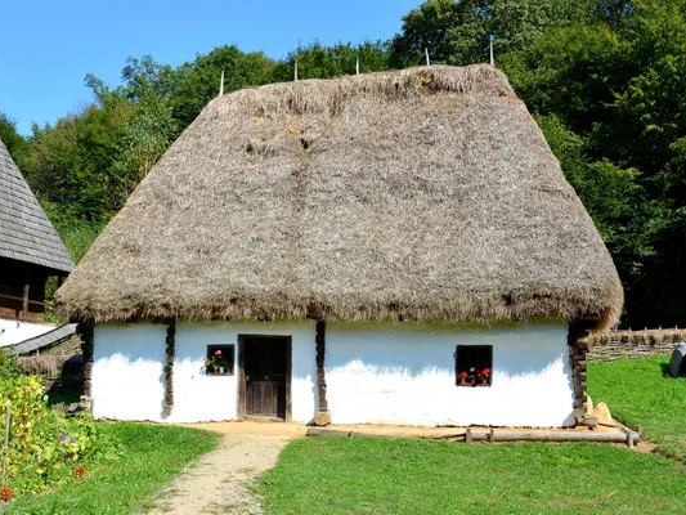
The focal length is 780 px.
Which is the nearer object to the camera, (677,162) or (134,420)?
(134,420)

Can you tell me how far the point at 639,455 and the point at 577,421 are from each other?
2.00 metres

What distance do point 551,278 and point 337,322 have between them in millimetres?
4004

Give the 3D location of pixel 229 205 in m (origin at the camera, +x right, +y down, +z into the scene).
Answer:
(-2.39, -1.10, 16.51)

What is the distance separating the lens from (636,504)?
9.37 meters

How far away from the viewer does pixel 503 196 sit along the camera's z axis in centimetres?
1524

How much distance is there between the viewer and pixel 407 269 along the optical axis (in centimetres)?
1448

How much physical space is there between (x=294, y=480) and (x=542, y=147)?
31.9 feet

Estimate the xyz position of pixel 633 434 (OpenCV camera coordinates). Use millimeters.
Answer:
(4794, 2916, 12926)

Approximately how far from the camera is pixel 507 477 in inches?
421

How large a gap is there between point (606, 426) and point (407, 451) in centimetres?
423

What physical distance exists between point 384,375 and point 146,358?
4813 mm

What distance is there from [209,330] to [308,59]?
25655 mm

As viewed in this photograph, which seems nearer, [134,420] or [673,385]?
[134,420]

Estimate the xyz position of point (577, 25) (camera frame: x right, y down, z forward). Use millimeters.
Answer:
(10618, -10531, 35544)

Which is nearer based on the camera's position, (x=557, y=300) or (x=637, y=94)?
(x=557, y=300)

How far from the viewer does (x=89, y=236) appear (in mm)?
33425

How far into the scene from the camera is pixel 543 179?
607 inches

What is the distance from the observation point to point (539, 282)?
1374 centimetres

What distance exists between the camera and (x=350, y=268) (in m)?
14.7

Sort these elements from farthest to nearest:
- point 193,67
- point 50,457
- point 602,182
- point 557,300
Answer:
point 193,67 > point 602,182 > point 557,300 > point 50,457

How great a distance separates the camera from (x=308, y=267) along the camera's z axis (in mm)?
14802

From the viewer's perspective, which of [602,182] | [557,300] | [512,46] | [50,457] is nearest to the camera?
[50,457]
